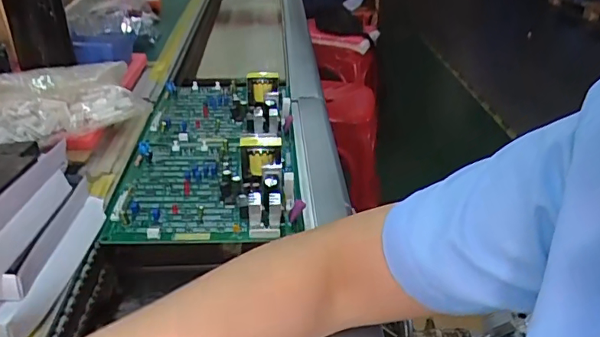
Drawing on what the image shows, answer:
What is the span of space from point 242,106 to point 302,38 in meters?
0.252

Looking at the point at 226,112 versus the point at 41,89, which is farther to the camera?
the point at 226,112

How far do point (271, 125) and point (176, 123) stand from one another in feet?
0.438

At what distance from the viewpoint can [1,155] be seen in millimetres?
432

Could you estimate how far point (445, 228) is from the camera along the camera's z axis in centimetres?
27.1

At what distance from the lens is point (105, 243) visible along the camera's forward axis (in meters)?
0.454

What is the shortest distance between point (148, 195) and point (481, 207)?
35.9 cm

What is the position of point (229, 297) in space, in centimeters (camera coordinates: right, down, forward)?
(-4.3, 7.8, 30.5)

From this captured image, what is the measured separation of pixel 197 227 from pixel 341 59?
65.54 inches

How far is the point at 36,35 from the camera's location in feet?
1.951

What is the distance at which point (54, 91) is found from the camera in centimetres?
56.3

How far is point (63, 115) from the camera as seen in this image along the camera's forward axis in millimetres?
563

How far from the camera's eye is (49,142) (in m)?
0.533

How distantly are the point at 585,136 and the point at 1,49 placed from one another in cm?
70.6

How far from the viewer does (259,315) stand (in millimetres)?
305

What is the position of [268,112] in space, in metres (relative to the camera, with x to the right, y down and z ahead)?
(-0.039, -0.069, 0.619)

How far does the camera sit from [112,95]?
593 millimetres

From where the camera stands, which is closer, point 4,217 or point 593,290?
point 593,290

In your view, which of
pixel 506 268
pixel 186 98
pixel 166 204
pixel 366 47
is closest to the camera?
pixel 506 268

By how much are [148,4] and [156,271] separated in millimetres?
756

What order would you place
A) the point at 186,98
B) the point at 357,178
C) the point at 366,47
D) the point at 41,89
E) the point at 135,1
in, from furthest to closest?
the point at 366,47 > the point at 357,178 > the point at 135,1 > the point at 186,98 > the point at 41,89

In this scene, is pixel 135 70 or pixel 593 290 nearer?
pixel 593 290

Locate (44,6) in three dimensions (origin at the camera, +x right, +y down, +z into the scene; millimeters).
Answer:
(-302, -191, 593)
